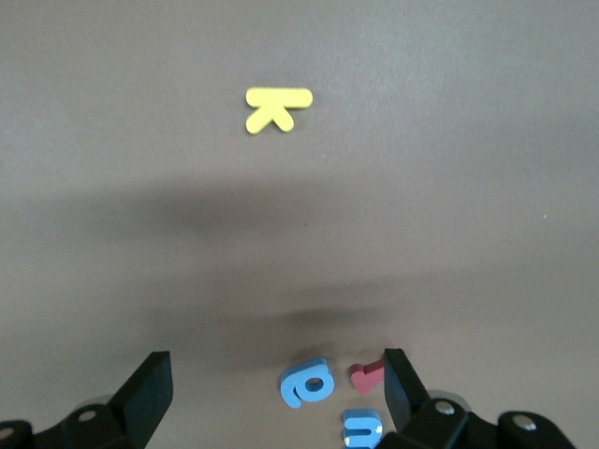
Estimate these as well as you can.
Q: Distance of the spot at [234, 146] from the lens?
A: roughly 7.6 inches
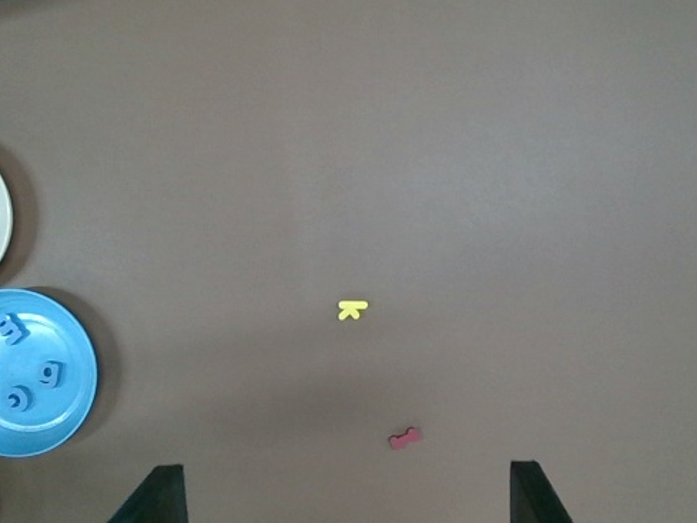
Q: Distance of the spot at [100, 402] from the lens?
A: roughly 26.9 inches
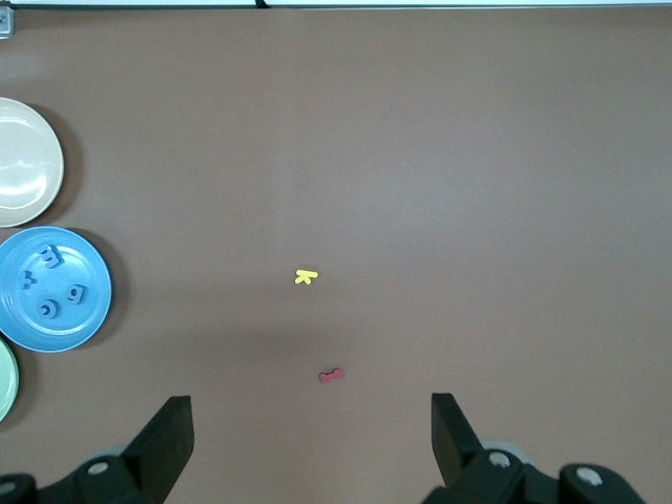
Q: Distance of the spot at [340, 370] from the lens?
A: roughly 25.9 inches
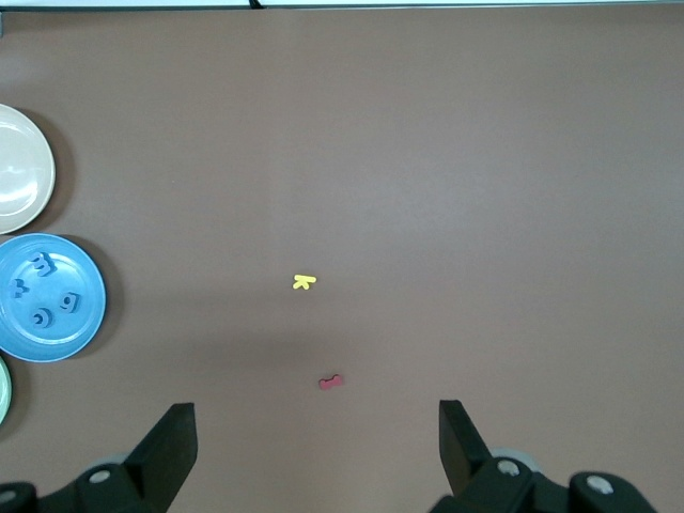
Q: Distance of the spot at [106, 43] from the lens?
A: roughly 24.9 inches
